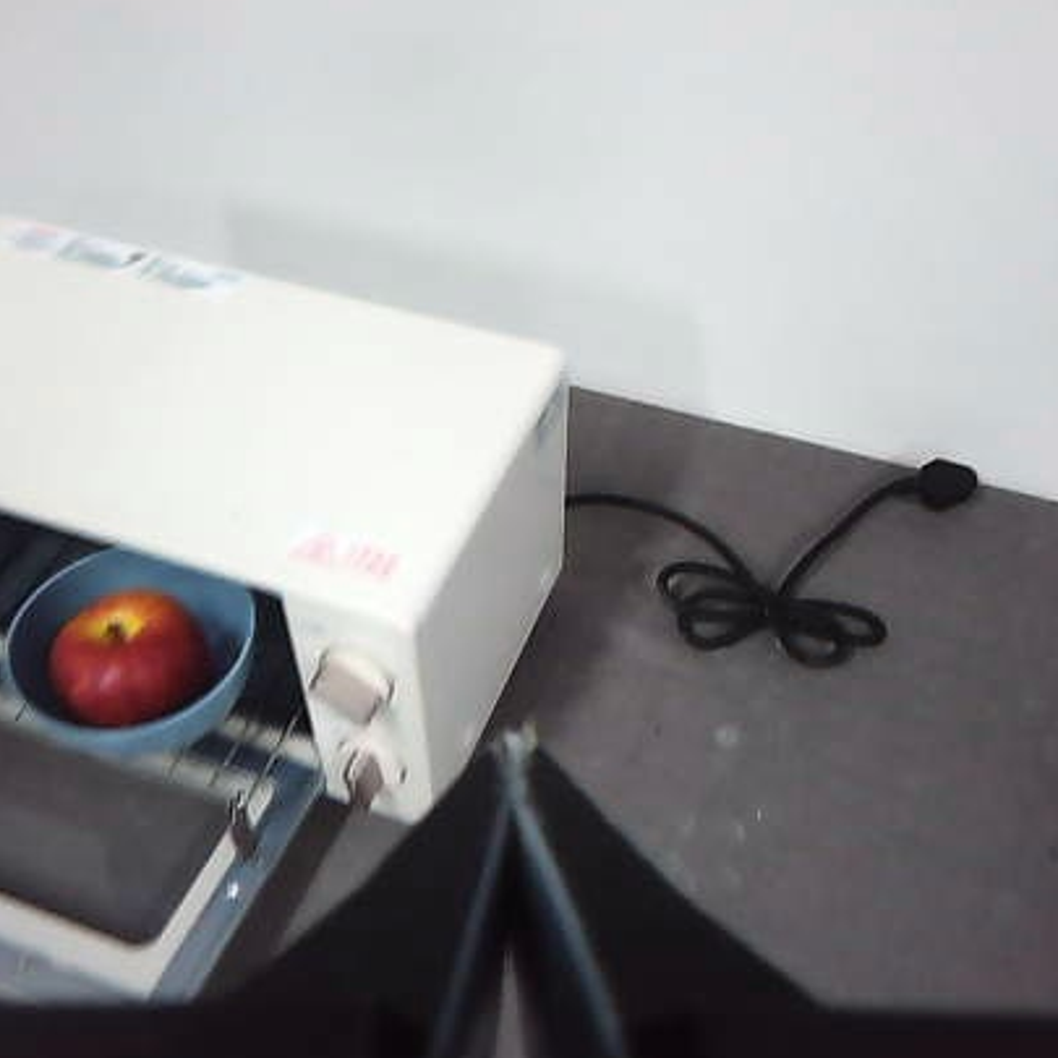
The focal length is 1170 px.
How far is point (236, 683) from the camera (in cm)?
56.4
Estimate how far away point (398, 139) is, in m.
0.81
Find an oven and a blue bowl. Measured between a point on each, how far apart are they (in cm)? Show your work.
Oven: pixel (223, 450), depth ≈ 56.1 cm
Blue bowl: pixel (131, 735), depth ≈ 54.1 cm
Difference in the image plane ≈ 13.8 cm
Depth difference = 56.1 - 54.1 = 2.0 cm
Straight-line distance = √(difference in the image plane² + depth difference²) = √(13.8² + 2.0²) = 13.9 cm
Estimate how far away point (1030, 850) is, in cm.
65.0
